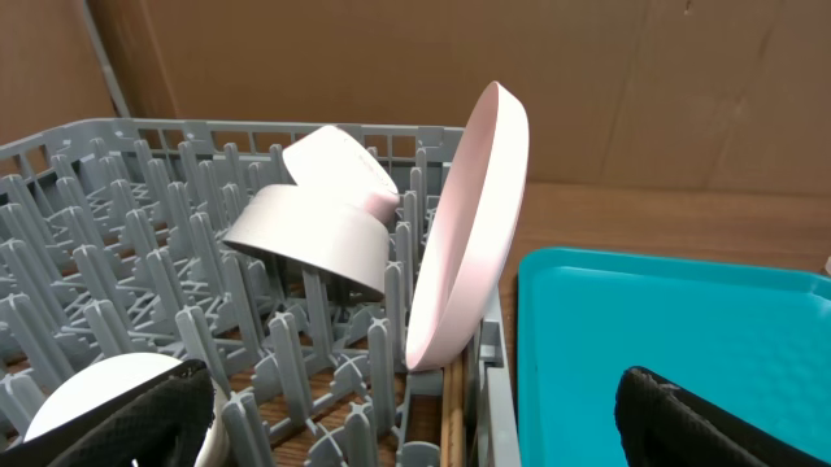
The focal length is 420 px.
so is the chopsticks at 451,415 left of the tool tip or what
Return a boolean.
Answer:
false
I'm the arm. In my wrist camera, how far is the chopsticks at 451,415 above or below where I'm pointing? Use a full sentence.
Answer:
In the gripper's frame, the chopsticks at 451,415 sits relative to its pointing line, up or down, at 12.3cm down.
